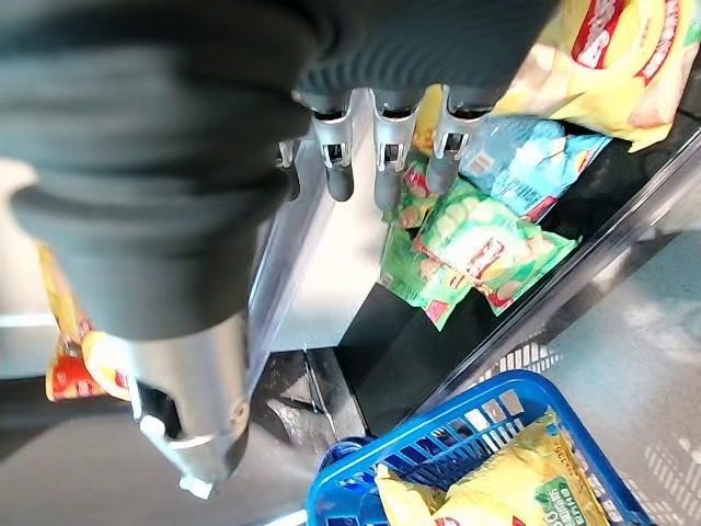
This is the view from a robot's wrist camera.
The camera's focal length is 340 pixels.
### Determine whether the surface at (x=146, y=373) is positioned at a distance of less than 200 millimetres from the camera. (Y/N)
Y

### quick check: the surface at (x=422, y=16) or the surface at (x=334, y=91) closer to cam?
surface at (x=422, y=16)

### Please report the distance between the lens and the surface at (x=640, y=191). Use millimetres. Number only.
430

